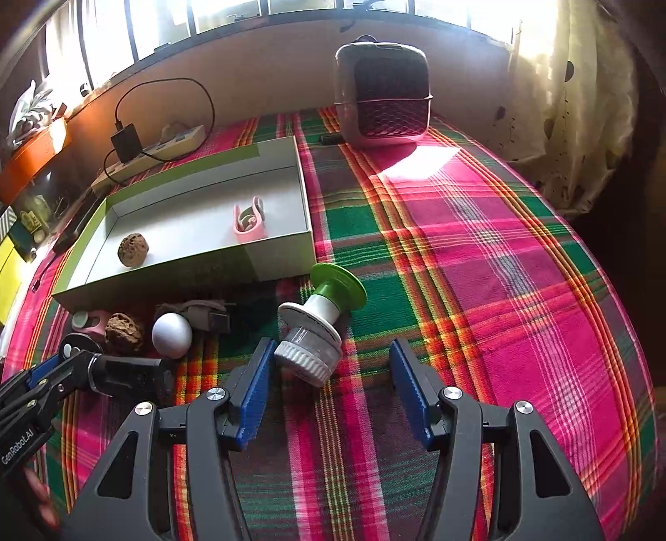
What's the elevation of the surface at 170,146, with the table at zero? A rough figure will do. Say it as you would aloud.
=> twenty-four millimetres
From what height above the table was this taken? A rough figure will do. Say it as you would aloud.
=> one hundred twenty-four millimetres
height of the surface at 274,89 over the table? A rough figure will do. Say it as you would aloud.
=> fifty-two millimetres
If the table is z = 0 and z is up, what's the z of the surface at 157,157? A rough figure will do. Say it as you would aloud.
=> fifteen millimetres
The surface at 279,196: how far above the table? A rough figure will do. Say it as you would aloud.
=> zero millimetres
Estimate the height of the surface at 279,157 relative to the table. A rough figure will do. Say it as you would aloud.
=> nineteen millimetres
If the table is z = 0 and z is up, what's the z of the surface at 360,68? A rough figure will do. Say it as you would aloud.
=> one hundred millimetres
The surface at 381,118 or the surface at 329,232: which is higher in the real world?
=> the surface at 381,118
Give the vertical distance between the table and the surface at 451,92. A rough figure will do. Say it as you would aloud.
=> forty-two millimetres
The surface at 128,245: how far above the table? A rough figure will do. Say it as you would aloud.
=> twenty-four millimetres
